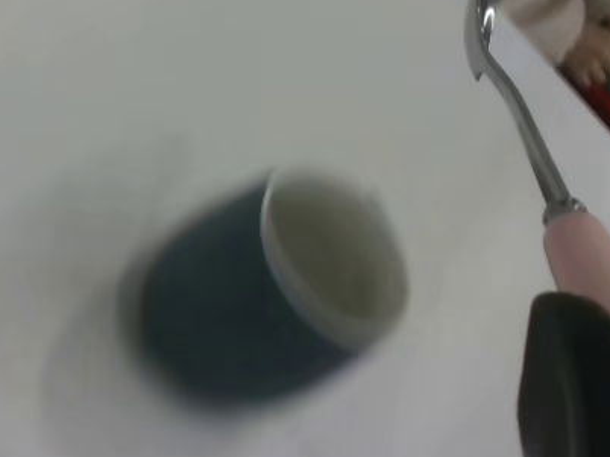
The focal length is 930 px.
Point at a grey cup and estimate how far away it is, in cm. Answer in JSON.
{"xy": [276, 283], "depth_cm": 33.4}
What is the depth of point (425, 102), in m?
0.649
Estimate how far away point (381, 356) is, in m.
0.481
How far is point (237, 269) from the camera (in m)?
0.345
